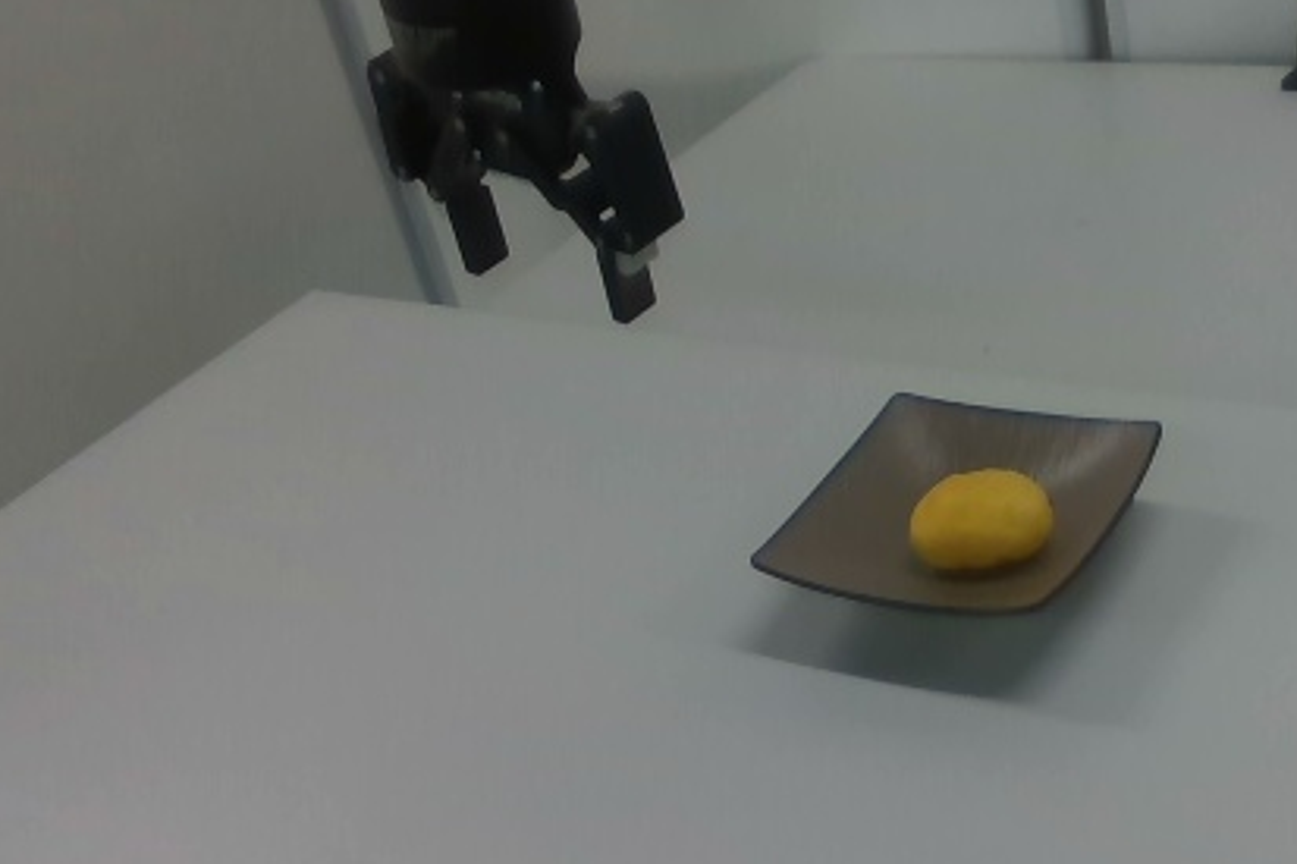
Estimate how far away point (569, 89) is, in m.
0.776
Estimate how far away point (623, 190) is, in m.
0.769
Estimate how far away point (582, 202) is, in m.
0.790
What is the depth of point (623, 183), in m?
0.768
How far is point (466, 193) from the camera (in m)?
0.855
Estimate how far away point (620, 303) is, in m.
0.818
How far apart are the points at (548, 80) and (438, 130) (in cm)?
11.2
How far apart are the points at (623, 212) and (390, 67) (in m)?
0.133
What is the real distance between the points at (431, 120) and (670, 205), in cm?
13.4
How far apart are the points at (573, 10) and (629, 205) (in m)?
0.082
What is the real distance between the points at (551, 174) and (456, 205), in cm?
8.6
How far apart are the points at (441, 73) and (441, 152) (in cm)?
7.1
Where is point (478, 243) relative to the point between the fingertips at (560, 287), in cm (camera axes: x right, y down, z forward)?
-3.9, -2.1, 1.2
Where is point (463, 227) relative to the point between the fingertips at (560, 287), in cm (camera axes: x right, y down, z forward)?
-4.4, -2.7, 0.1
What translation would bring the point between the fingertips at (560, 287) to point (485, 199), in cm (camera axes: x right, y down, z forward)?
-3.6, -4.1, 0.8
